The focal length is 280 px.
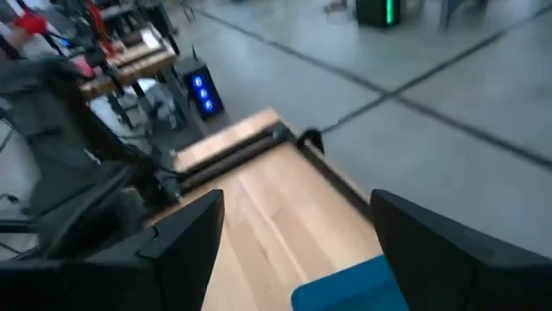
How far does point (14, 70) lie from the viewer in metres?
0.33

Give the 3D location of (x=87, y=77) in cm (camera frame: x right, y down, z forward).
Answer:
(-112.4, -45.4, 167.0)

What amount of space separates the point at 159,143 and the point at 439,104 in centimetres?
219.4

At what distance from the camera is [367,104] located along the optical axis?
2.23 m

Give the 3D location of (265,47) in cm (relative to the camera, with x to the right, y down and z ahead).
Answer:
(-12.6, -139.3, 371.5)

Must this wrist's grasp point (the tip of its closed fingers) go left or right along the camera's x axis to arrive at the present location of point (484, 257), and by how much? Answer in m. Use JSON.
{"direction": "right", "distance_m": 0.034}

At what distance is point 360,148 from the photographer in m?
1.89

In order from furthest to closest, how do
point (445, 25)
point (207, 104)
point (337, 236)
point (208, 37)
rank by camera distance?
point (208, 37) → point (445, 25) → point (207, 104) → point (337, 236)

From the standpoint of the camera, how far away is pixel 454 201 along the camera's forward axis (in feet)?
4.69

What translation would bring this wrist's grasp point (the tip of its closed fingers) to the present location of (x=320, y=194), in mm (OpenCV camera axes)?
(85, 69, 479)

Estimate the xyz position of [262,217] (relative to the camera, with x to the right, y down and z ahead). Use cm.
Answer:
(-2.5, 13.3, 58.3)

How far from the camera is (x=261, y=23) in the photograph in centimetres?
454.1

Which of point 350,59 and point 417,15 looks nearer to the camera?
point 350,59

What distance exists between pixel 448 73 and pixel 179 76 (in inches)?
87.45

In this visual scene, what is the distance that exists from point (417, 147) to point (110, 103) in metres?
2.62

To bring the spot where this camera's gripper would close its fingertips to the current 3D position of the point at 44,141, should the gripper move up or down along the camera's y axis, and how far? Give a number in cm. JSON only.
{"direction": "up", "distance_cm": 3.2}

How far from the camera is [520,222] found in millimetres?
1269

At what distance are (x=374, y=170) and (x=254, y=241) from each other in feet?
4.39

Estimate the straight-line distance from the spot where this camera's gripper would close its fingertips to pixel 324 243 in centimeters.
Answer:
42.6

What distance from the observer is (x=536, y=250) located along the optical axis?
117.0 cm

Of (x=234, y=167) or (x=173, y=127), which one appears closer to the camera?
(x=234, y=167)

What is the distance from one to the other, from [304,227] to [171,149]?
1.92 m

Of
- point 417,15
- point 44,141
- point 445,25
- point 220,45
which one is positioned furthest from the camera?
point 220,45

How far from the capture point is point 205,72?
7.997 ft

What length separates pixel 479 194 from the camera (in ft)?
4.66

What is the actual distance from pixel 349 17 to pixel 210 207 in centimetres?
424.3

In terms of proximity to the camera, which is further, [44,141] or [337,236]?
[337,236]
